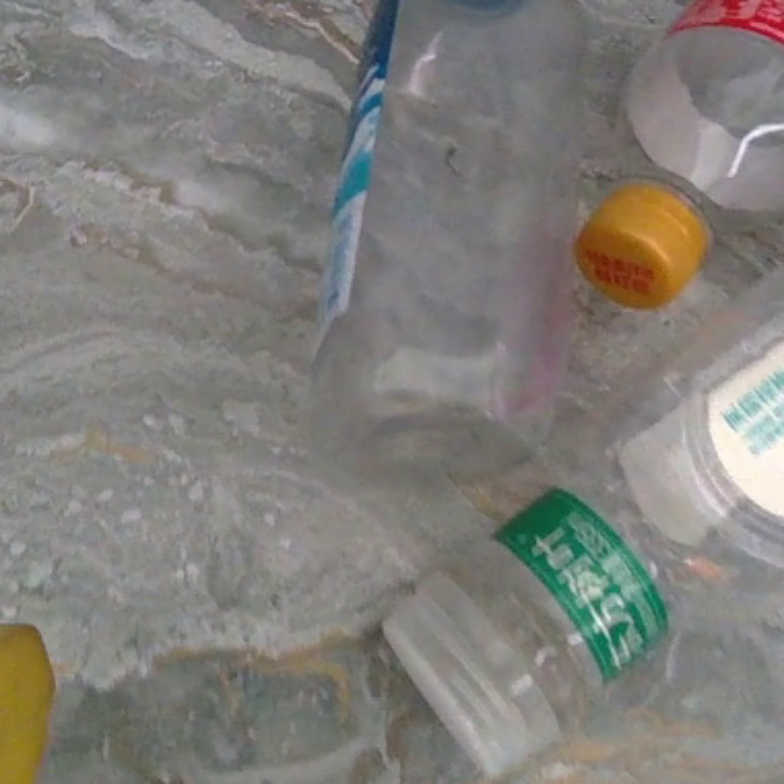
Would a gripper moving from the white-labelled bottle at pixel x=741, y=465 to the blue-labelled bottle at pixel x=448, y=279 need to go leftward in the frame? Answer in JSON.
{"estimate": "yes"}
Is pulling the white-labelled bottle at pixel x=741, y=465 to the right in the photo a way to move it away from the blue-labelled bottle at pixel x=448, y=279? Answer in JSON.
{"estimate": "yes"}
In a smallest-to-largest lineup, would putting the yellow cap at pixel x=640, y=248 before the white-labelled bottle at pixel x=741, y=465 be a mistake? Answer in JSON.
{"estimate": "no"}
